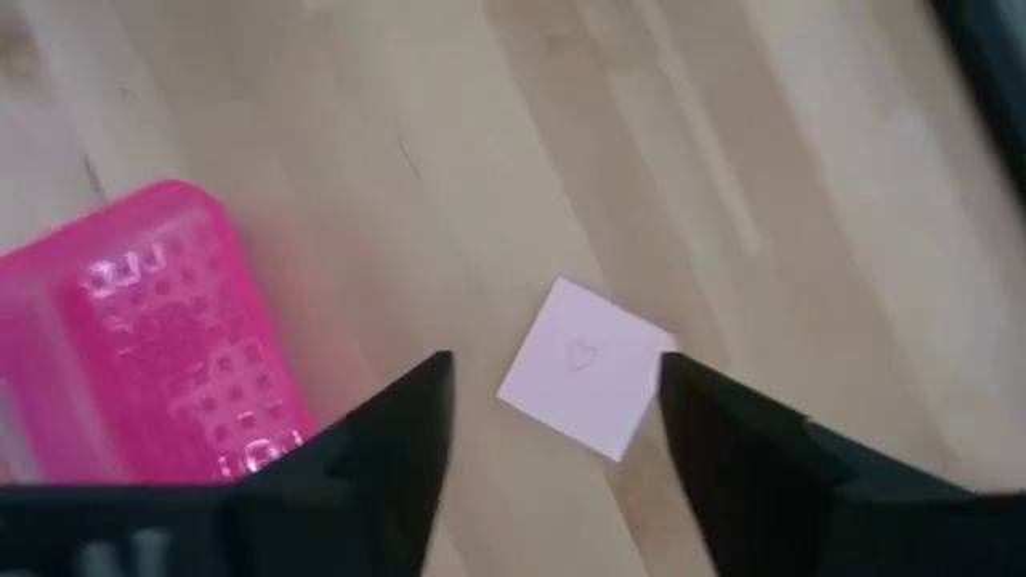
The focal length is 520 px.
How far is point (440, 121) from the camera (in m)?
0.298
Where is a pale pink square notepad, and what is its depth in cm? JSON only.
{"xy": [582, 375], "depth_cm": 28.8}
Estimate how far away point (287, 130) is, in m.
0.295
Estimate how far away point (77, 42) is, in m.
0.292
